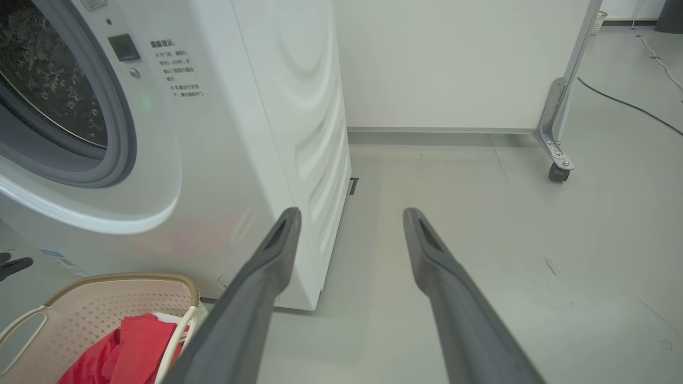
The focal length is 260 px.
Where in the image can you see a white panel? (454, 63)
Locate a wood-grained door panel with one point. I can't answer that: there isn't a wood-grained door panel in the photo.
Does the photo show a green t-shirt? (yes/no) no
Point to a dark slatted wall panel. This photo doesn't show any dark slatted wall panel.
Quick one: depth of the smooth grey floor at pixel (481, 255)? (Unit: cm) 56 centimeters from the camera.
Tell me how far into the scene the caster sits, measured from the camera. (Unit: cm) About 68 centimeters.
